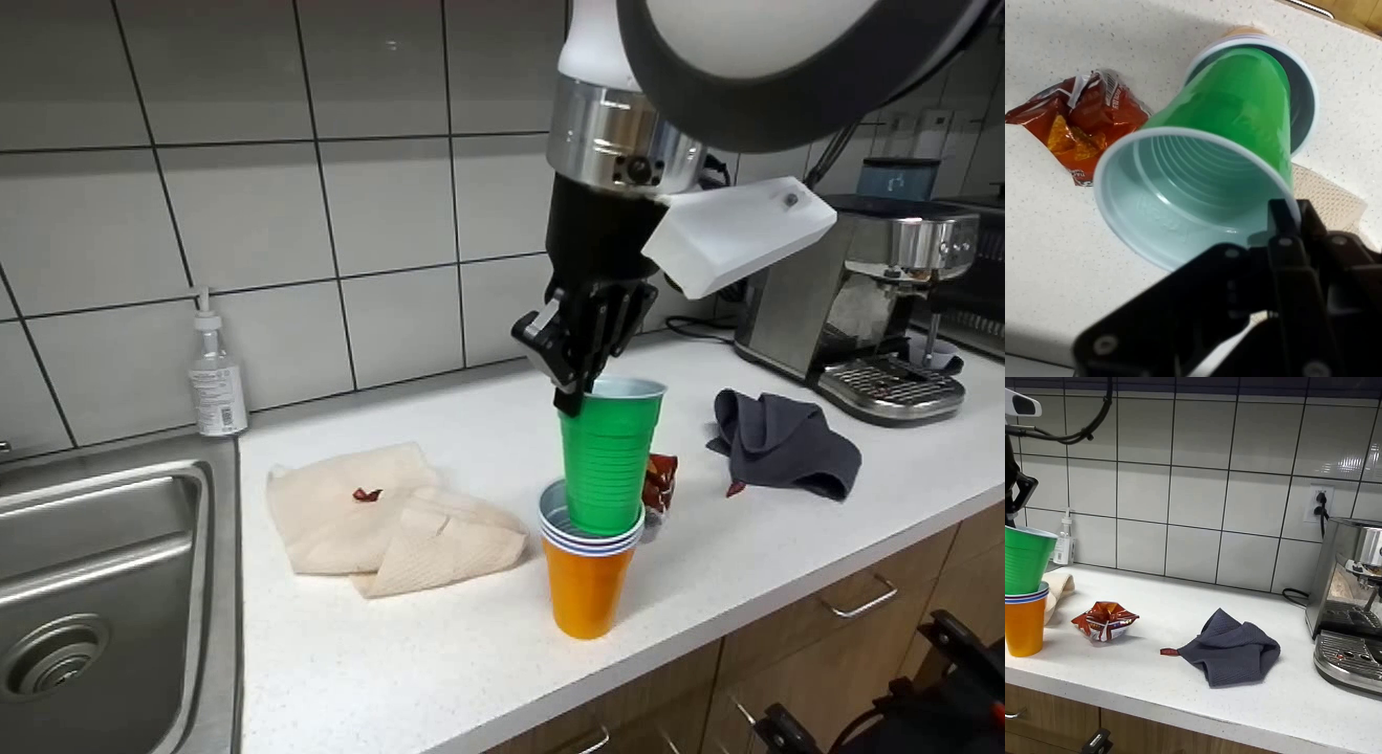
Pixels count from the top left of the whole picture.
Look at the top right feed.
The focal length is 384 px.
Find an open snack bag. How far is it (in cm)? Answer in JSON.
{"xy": [1108, 107], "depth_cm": 34.3}
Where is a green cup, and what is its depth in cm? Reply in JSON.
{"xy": [1243, 104], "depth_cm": 15.8}
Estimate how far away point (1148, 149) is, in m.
0.187
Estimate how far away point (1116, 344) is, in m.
0.085
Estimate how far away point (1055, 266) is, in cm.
52.9
